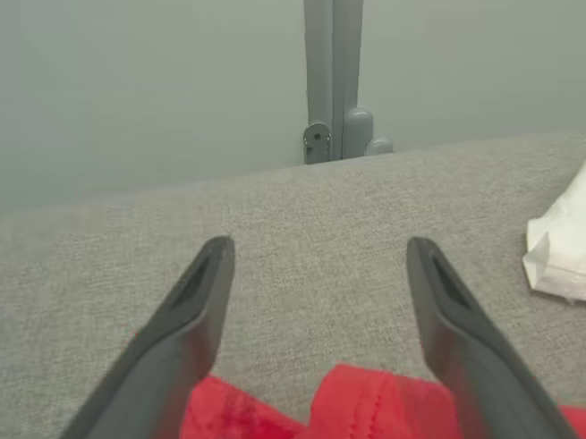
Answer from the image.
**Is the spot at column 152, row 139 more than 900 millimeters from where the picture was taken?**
no

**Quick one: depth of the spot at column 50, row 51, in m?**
0.448 meters

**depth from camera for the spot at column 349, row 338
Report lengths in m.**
0.161 meters

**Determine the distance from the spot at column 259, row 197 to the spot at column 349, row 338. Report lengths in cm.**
10.8 centimeters

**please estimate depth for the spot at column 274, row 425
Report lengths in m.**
0.124 meters

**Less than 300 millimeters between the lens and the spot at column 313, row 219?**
yes

